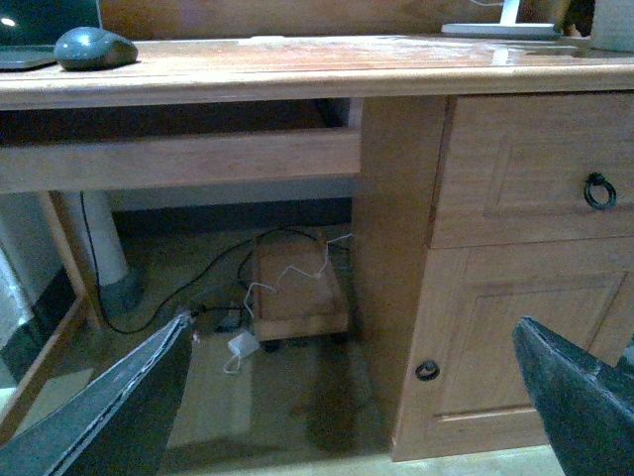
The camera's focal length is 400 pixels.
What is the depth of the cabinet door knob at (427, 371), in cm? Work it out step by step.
True size ≈ 4.1 cm
Edges: (419, 380), (436, 363)
Apparent size = sqrt((436 - 419)^2 + (380 - 363)^2) = 24 px
Distance = focal length * true size / apparent size = 400 * 4.1 / 24 = 68.3 cm
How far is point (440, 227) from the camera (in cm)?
50.3
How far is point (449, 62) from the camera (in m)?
0.422
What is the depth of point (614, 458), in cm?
7.2
